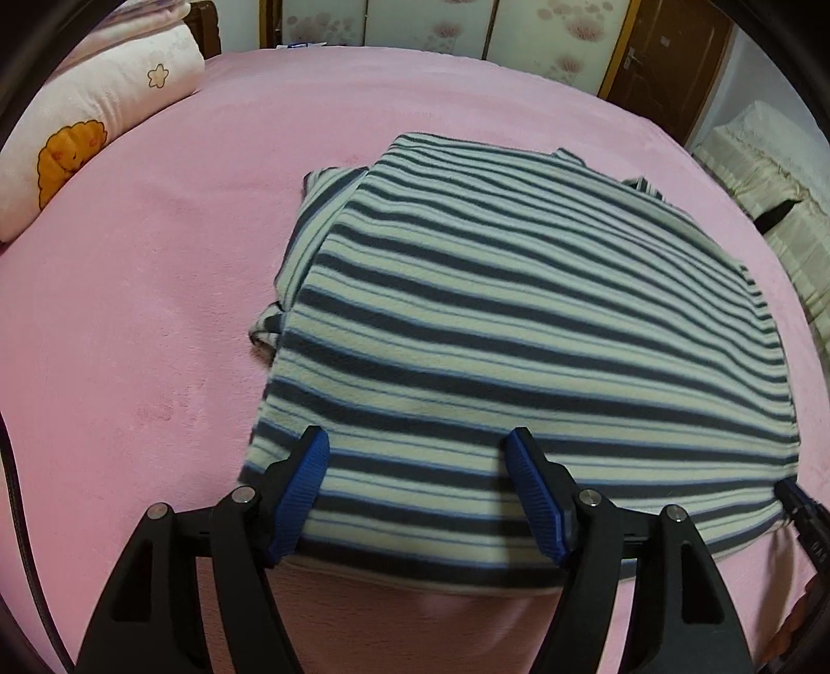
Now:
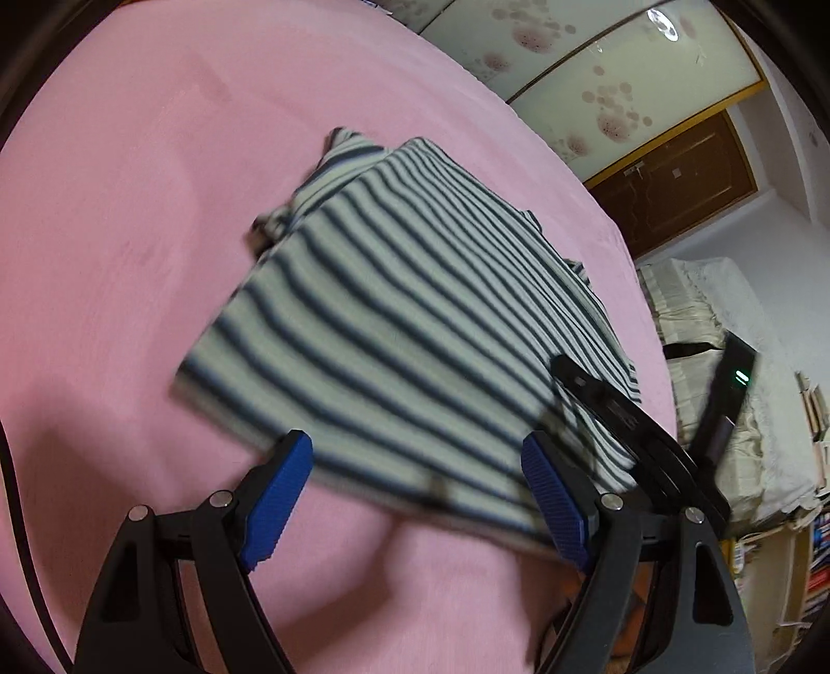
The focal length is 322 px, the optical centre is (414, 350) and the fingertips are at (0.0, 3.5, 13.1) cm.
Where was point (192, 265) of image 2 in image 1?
[212, 403]
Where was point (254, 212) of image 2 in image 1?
[251, 317]
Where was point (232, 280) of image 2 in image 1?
[255, 399]
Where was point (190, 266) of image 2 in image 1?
[210, 405]
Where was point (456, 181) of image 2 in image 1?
[462, 158]
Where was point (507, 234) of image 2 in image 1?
[546, 185]
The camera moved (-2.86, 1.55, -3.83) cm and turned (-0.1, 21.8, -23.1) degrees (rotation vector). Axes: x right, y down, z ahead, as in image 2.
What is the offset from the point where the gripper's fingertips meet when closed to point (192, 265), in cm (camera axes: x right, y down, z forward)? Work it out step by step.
In image 1: (212, 403)
Lens distortion: noticeable, but triangulation still works here
Without the rotation = (212, 403) rotated by (0.1, -21.8, 23.1) degrees = (-32, 273)
Disparity in x = -32 - 192 = -224 px
Pixels from centre = -32 - 414 = -446 px
Depth = (focal length * move right - pixels from centre * move ahead) / disparity = (322 * (-2.86) - (-446) * (-3.83)) / (-224) = (-920.92 - 1708.18) / (-224) = -2629.1 / (-224) = 11.7 cm
Right of the camera ≈ -10.1 cm
Down from the camera ≈ -3.9 cm
From the fingertips = (right, down, depth) - fingertips = (-10.1, -3.9, 11.7) - (0.0, 3.5, 13.1) = (-10.1, -7.4, -1.4) cm
Is that point where the fingertips would close? no
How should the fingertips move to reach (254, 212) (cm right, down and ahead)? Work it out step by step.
In image 1: (251, 317)
Lens distortion: noticeable, but triangulation still works here
Without the rotation = (251, 317) rotated by (0.1, -21.8, 23.1) degrees = (93, 194)
Disparity in x = 93 - 254 = -161 px
Pixels from centre = 93 - 414 = -321 px
Depth = (focal length * move right - pixels from centre * move ahead) / disparity = (322 * (-2.86) - (-321) * (-3.83)) / (-161) = (-920.92 - 1229.43) / (-161) = -2150.35 / (-161) = 13.4 cm
Right of the camera ≈ -7.9 cm
Down from the camera ≈ -6.8 cm
From the fingertips = (right, down, depth) - fingertips = (-7.9, -6.8, 13.4) - (0.0, 3.5, 13.1) = (-7.9, -10.3, 0.3) cm
Is that point where the fingertips would close? no
